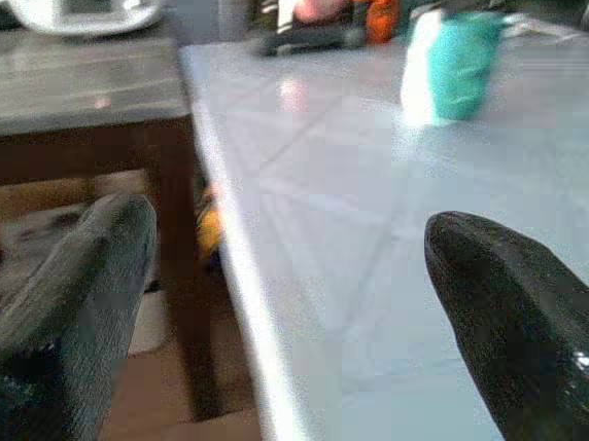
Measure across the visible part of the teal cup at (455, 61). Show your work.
Physical size ~ 5.4 cm
Edges: (428, 55), (490, 71)
Size in the image = sqrt((490 - 428)**2 + (71 - 55)**2) = 64 px
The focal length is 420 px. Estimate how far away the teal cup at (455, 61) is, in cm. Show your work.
Distance from the camera = focal length * physical size / size in the image = 420 * 5.4 / 64 = 35.4 cm
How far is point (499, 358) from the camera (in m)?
0.072
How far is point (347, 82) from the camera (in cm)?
53.7
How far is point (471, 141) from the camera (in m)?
0.372
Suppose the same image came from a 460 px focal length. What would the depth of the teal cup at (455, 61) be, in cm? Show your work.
Distance from the camera = focal length * physical size / size in the image = 460 * 5.4 / 64 = 38.8 cm
